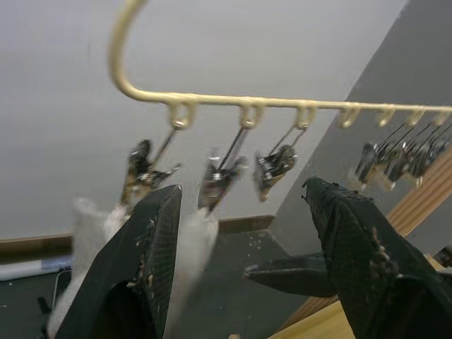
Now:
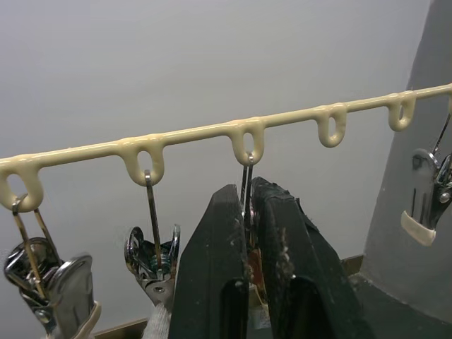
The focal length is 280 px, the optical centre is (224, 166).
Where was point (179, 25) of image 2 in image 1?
out of view
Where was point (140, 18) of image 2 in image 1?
out of view
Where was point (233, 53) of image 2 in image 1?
out of view
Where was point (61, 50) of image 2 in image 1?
out of view
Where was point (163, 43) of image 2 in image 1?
out of view
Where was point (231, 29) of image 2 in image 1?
out of view
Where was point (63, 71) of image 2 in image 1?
out of view
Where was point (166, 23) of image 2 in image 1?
out of view
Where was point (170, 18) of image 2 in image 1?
out of view
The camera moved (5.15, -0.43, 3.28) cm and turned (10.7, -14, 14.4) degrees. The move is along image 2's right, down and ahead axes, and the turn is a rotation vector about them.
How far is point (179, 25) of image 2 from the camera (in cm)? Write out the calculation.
Match in image 1: out of view, so can't triangulate
Depth by eye ≈ 57.4 cm
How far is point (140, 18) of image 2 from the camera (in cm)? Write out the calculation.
Match in image 1: out of view, so can't triangulate
Depth by eye ≈ 54.7 cm
